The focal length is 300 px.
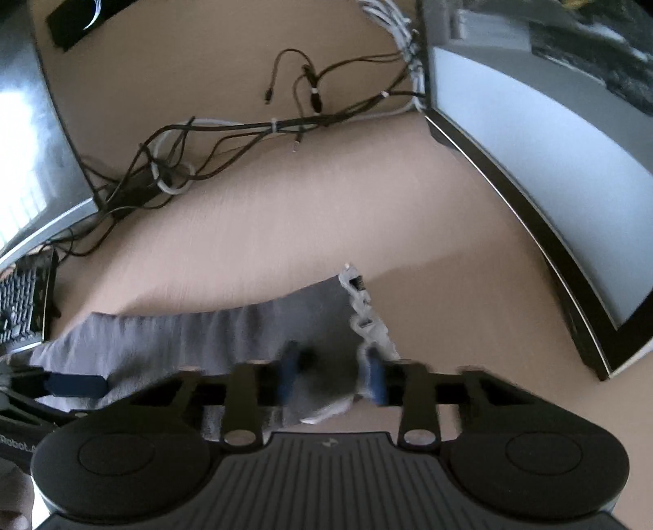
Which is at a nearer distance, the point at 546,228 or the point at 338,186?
the point at 546,228

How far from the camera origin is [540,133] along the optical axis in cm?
16.1

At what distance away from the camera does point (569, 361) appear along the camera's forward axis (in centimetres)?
14.6

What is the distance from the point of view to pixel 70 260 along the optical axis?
351mm

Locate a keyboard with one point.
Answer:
[20, 302]

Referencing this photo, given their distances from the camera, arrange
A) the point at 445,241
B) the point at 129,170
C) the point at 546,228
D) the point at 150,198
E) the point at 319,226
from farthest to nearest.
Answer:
the point at 150,198
the point at 129,170
the point at 319,226
the point at 445,241
the point at 546,228

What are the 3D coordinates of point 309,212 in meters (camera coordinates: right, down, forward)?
(-0.021, -0.063, 0.285)

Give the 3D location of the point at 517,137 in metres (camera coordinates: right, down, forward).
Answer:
(0.148, -0.113, 0.192)

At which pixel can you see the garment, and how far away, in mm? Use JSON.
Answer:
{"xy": [204, 334], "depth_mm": 207}

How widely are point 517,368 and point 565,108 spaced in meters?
0.166

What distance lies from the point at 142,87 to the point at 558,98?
0.468 metres

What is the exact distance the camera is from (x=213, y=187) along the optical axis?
358mm

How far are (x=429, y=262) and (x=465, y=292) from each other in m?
0.037

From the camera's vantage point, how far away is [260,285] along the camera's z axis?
0.238m

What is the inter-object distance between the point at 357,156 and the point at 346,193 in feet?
0.238

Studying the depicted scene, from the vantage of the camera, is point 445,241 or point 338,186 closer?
point 445,241

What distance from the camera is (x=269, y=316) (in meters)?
0.193

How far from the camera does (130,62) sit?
268mm

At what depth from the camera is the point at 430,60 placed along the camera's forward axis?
274 mm
